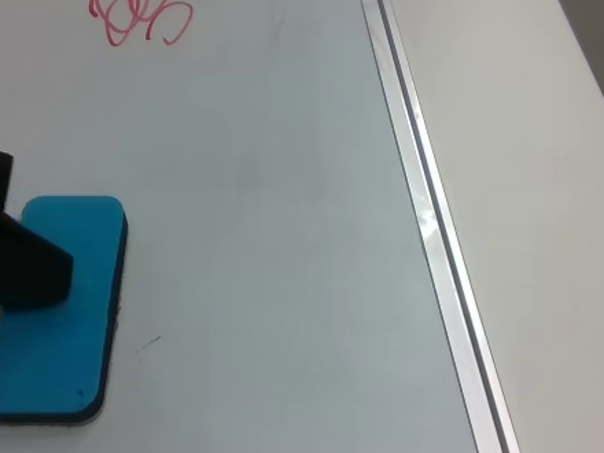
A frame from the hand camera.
Input: What is the distance between the camera and the spot at x=467, y=389, in m? Digits only.
Output: 0.397
Input: is the red notes at x=137, y=8 behind the eraser at x=55, y=309 depth-wise
True or false?
Output: true
Input: Would you say the spot at x=89, y=313 is behind the spot at x=14, y=161, depth-wise, from the camera's view? True or false?
Output: false
Input: Is the spot at x=590, y=293 more distant from the camera than 0.2 metres? True or false?
Output: true
Input: I'd like to know the distance between the eraser at x=55, y=309 and the red notes at x=137, y=8. [m] Digits only.
Output: 0.252
Input: From the camera's point of view, how much farther is the spot at x=482, y=147 than the spot at x=69, y=409, in m? Digits only.
Output: 0.117
